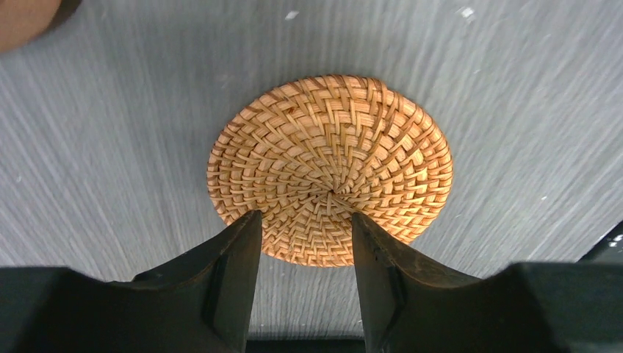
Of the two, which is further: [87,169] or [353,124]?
[87,169]

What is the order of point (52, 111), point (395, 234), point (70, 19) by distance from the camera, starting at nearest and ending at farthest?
1. point (70, 19)
2. point (52, 111)
3. point (395, 234)

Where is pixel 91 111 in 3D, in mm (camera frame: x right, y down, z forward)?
(-87, -26, 124)

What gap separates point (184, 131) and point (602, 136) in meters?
0.171

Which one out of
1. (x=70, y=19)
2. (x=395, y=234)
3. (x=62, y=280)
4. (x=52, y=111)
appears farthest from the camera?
(x=395, y=234)

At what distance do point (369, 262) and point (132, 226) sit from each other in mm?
131

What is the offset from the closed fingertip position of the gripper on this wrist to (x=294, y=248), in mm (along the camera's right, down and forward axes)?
(-6, 18, 14)

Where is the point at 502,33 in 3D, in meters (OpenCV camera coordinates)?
(0.063, -0.048, 0.104)

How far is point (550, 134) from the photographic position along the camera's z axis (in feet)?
0.420

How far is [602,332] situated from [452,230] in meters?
0.144

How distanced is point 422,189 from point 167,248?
14.0 cm

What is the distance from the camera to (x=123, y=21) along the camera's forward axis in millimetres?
103

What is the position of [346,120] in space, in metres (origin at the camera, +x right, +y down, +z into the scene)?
(0.013, -0.022, 0.120)

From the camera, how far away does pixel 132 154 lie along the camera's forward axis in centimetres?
13.7

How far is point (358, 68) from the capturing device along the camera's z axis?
0.369ft

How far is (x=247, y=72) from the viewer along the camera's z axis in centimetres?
11.4

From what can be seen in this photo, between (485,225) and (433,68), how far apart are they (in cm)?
9.3

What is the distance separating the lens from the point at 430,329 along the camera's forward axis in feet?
0.183

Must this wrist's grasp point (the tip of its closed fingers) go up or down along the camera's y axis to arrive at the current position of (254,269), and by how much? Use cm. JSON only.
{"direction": "down", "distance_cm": 1.9}

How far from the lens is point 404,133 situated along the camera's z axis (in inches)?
4.83

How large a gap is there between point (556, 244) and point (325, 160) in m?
0.142

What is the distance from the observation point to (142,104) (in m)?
0.122

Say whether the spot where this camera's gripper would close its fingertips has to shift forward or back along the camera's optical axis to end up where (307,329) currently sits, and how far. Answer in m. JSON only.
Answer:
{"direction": "forward", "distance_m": 0.087}

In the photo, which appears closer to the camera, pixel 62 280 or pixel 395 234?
pixel 62 280

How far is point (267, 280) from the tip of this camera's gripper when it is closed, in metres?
0.070

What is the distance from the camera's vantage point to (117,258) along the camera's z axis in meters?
0.184
